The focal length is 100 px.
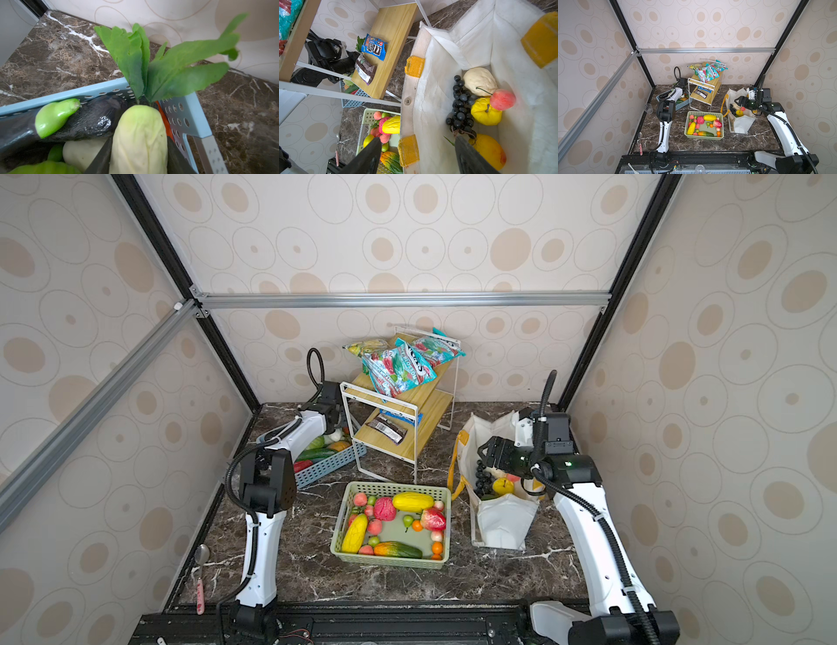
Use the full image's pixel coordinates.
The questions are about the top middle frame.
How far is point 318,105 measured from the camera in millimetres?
623

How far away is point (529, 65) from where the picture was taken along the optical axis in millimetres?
122

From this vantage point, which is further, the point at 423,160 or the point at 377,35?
the point at 377,35

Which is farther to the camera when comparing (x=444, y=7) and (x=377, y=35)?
(x=444, y=7)

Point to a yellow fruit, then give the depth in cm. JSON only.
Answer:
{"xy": [486, 112], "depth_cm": 22.9}

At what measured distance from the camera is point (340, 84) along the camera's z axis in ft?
1.984

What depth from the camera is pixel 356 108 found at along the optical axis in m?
0.610

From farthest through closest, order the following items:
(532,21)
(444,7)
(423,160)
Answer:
(444,7) → (423,160) → (532,21)

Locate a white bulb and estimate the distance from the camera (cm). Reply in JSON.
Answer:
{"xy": [479, 81], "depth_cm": 24.1}

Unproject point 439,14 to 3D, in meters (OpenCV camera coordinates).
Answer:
(0.094, -0.298, 0.432)

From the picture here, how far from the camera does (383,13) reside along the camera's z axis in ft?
1.173

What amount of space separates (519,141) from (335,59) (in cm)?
57.1

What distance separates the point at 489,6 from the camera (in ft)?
0.454

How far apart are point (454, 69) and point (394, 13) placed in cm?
25.7

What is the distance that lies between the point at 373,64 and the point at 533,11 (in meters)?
0.350

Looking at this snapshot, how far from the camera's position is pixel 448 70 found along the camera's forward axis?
10.69 inches

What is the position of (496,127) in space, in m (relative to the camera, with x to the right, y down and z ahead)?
(0.197, 0.098, 0.246)

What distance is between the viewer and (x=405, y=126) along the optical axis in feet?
0.621

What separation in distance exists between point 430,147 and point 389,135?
0.272 meters
